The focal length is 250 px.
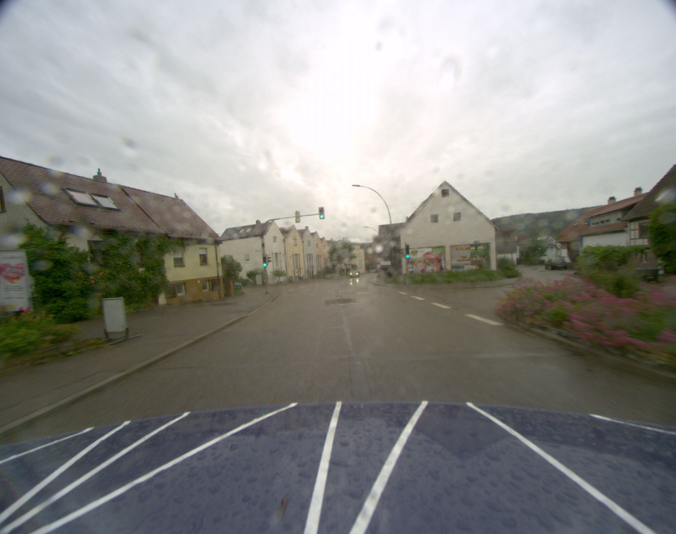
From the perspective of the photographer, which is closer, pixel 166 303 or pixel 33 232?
pixel 33 232

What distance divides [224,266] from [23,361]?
16945 mm

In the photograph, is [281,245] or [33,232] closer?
[33,232]

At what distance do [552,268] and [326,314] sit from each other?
36061 millimetres

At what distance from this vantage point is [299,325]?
825 cm

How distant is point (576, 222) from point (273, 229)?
45.8 m

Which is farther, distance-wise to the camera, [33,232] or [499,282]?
[499,282]

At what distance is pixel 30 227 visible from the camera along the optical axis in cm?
1085

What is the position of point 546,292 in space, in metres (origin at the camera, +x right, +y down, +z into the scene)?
(6.45, 0.79, 7.79)

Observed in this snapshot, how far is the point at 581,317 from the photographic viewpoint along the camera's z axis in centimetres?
498

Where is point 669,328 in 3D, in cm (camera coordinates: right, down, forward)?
(480, 89, 361)

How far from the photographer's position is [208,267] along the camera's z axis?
18233 mm

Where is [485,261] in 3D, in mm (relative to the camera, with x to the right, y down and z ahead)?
(14091, -562, 24157)

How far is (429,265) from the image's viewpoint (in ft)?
81.7

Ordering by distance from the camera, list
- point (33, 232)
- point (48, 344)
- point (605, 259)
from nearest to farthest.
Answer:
1. point (48, 344)
2. point (33, 232)
3. point (605, 259)

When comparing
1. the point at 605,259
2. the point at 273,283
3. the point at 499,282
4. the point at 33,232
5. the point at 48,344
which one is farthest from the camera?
the point at 273,283

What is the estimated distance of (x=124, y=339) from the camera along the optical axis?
6.22 meters

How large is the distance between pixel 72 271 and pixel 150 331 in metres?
6.45

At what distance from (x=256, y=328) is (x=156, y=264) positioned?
999 centimetres

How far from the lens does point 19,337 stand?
4.66 m

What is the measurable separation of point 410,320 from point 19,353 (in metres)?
8.62

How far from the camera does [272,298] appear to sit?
16.4 m

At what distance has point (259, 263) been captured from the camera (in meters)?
40.0
